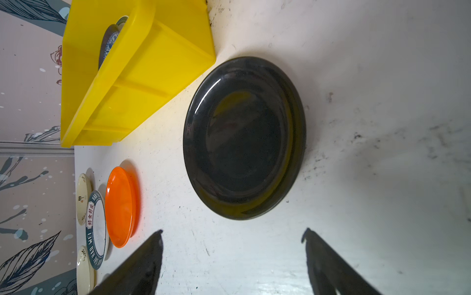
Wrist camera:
Could you tell me how far to the left or right the black plate at column 244, row 132 is from the fingers? [mm] Roughly is fine.
Answer: right 10 millimetres
How far ahead of the fingertips, in the direction they point, is the black plate at column 244, row 132?
[A] 64 millimetres
[B] 102 millimetres
Answer: [B] 102 millimetres
